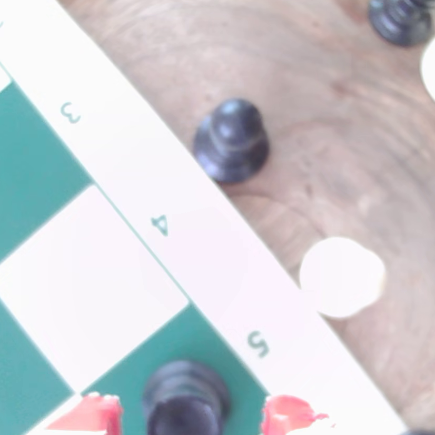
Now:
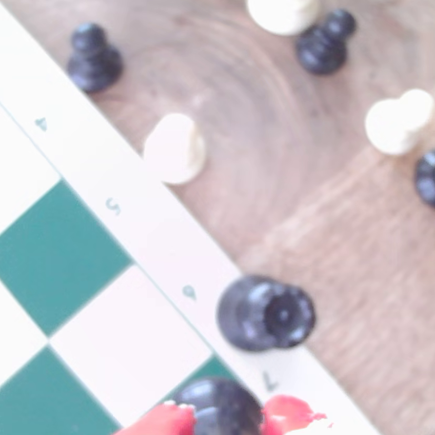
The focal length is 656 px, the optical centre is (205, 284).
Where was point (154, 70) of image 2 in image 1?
[309, 157]
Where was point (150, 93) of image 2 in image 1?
[305, 189]
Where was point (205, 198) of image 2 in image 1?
[370, 336]
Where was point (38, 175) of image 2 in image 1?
[154, 297]
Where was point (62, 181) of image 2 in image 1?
[188, 307]
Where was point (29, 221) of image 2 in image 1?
[142, 358]
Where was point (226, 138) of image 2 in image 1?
[398, 257]
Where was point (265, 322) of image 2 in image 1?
out of view
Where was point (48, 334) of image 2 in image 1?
out of view
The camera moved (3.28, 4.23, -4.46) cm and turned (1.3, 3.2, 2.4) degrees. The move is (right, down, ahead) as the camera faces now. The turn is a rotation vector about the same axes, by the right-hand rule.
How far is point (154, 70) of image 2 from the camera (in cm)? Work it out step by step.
In image 1: (309, 157)
Lens distortion: too large to triangulate
Depth: about 20.6 cm
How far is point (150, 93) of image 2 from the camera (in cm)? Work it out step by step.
In image 1: (305, 189)
Lens distortion: too large to triangulate
Depth: about 20.6 cm
